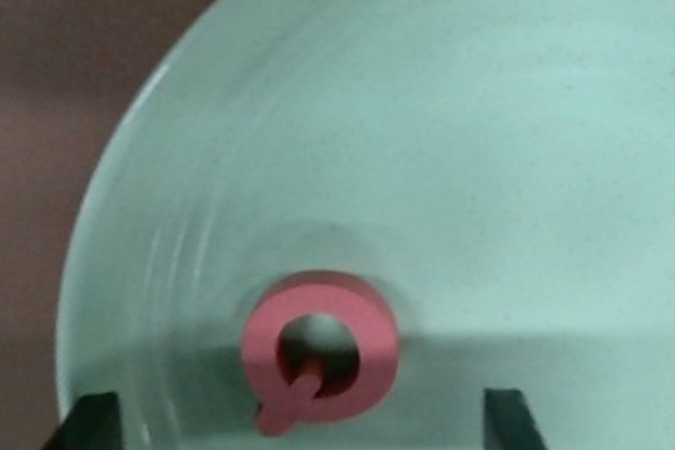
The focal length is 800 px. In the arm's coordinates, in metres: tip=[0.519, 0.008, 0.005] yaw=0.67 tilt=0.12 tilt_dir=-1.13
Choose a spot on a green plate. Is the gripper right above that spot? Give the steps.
Green plate: pixel (643, 111)
Going straight down, the gripper lands at: (301, 418)
Offset right in the picture ≈ 0.068 m
Offset up in the picture ≈ 0.062 m
Picture right, in the arm's axes = (cos(yaw), sin(yaw)) = (cos(0.67), sin(0.67)) = (0.784, 0.621)
Picture up, in the arm's axes = (-sin(yaw), cos(yaw)) = (-0.621, 0.784)
Move = offset right × picture right + offset up × picture up = 0.068 × (0.784, 0.621) + 0.062 × (-0.621, 0.784) = (0.015, 0.091) m
Target = tip + move = (0.519, 0.008) + (0.015, 0.091) = (0.534, 0.099) m
Distance to move = √(0.015² + 0.091²) = 0.092 m
Lined up (within 0.02 m)? 0.092 ≥ 0.02, so no
